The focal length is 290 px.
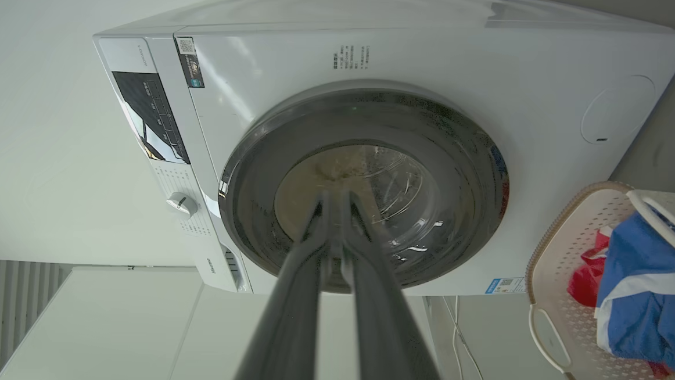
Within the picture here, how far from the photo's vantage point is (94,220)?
129.9cm

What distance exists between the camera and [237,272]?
0.68m

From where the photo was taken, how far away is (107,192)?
1192 mm

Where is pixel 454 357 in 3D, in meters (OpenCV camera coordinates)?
(0.503, 0.720, 1.255)

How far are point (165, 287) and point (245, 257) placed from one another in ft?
3.77

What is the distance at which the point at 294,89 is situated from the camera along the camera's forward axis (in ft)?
1.28

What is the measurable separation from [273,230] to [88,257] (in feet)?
5.08

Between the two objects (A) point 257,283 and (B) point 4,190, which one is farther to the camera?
(B) point 4,190

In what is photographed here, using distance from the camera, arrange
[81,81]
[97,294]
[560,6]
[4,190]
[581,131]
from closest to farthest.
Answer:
[581,131], [560,6], [81,81], [4,190], [97,294]

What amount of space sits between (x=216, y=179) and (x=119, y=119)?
0.77 metres

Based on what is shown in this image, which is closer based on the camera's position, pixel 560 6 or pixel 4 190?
pixel 560 6

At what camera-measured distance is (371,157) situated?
49.3 centimetres

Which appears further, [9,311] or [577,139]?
[9,311]

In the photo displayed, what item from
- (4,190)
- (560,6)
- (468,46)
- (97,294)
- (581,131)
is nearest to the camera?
(468,46)

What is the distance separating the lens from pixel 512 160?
1.550 feet

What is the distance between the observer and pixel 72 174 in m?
1.12

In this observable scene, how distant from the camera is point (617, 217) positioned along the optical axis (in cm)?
44.9

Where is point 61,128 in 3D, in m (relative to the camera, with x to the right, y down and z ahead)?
(-1.006, -0.223, 0.994)

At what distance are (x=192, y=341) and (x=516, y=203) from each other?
137.3cm

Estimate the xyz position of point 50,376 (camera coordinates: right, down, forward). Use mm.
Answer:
(-1225, 798, 1146)

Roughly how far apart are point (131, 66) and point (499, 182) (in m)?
0.55

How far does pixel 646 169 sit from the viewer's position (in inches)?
18.11

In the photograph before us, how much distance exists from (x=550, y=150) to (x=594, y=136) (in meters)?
0.07
